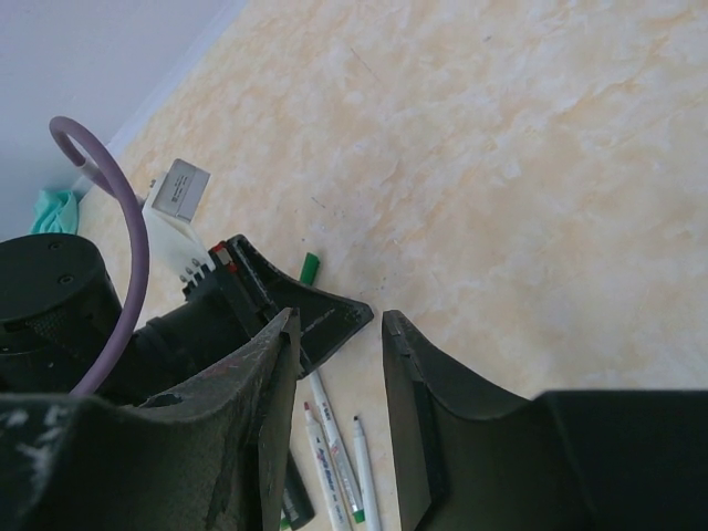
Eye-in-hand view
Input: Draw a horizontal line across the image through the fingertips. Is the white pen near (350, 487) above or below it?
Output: below
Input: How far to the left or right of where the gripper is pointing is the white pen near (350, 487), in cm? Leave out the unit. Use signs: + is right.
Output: 0.1
